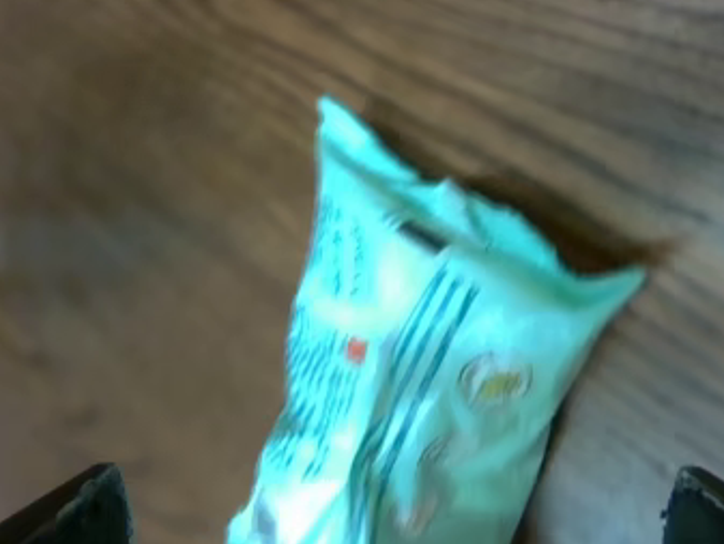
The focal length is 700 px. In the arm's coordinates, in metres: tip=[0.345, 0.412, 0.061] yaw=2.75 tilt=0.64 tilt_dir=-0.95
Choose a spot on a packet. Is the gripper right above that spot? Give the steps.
Packet: at (411, 435)
Spot straight below the gripper: (536, 397)
Offset right in the image ≈ -0.022 m
Offset up in the image ≈ -0.009 m
Image right, in the arm's axes = (cos(yaw), sin(yaw)) = (cos(2.75), sin(2.75)) = (-0.924, 0.382)
Image up, in the arm's axes = (-sin(yaw), cos(yaw)) = (-0.382, -0.924)
Move = offset right * image right + offset up * image up = -0.022 * (-0.924, 0.382) + (-0.009) * (-0.382, -0.924) = (0.024, 0.000) m
Goal = tip + move = (0.345, 0.412) + (0.024, 0.000) = (0.369, 0.412) m
Length of the move = sqrt(0.024^2 + 0.000^2) = 0.024 m
Lined up (within 0.02 m)? 0.024 >= 0.02, so no
